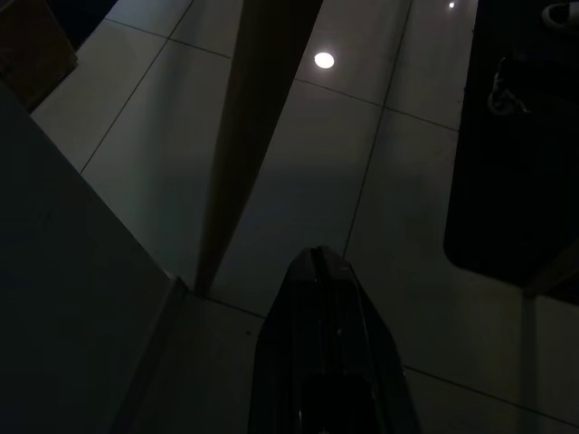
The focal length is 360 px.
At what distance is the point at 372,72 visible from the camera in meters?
0.957

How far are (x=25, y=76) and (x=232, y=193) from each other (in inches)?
28.49

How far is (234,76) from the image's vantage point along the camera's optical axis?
27.9 cm

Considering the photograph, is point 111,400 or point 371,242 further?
point 371,242

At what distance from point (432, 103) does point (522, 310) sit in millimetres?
534

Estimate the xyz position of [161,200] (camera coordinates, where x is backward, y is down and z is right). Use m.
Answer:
(-0.773, -0.040, -0.274)

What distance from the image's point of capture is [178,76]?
0.892m

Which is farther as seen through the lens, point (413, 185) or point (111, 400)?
point (413, 185)

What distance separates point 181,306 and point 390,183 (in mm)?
521

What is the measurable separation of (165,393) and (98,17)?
0.940m

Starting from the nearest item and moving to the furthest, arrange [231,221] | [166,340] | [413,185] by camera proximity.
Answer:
[231,221], [166,340], [413,185]

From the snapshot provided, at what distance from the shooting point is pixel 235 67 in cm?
27.4

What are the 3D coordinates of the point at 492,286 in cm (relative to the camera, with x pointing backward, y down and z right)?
(-77.1, 14.3, 43.1)

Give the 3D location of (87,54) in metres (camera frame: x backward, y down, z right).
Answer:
(-0.901, -0.413, -0.509)

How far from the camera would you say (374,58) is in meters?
0.977

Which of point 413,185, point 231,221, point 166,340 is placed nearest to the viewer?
point 231,221

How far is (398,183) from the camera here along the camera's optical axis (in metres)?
0.836

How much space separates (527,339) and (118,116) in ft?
3.333

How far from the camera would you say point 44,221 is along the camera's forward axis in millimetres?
281

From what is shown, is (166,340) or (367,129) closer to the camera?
(166,340)

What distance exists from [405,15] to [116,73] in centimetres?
81.7

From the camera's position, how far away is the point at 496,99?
2.972 ft

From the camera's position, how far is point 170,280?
1.952 ft
